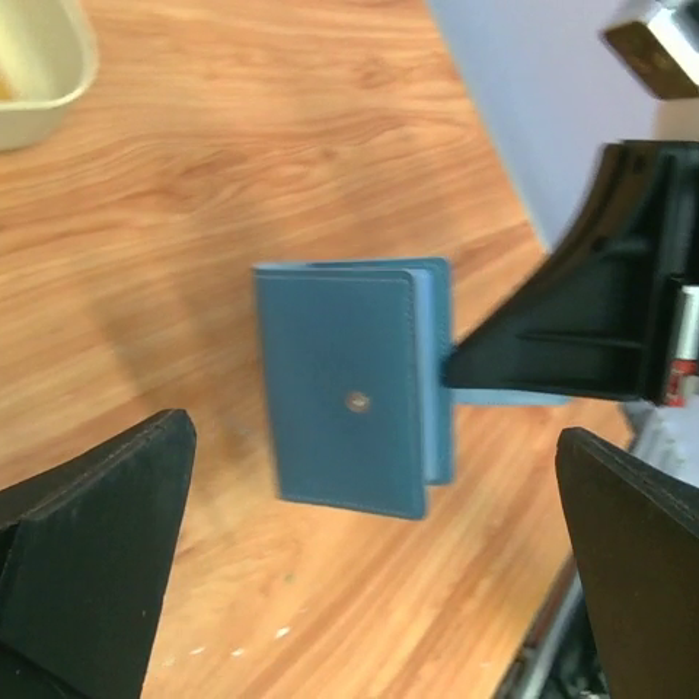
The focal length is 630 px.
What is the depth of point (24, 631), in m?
0.083
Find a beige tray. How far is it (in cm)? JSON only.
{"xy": [35, 32], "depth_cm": 29.0}
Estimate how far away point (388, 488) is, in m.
0.250
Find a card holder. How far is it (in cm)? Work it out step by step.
Position in the image: (353, 313)
Endpoints: (406, 257), (417, 518)
Size in pixels = sqrt((417 - 406)^2 + (518 - 257)^2) = 261 px
Physical size: about 10.3 cm
Distance = focal length * physical size / size in pixels = 630 * 10.3 / 261 = 24.9 cm
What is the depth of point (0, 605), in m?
0.077
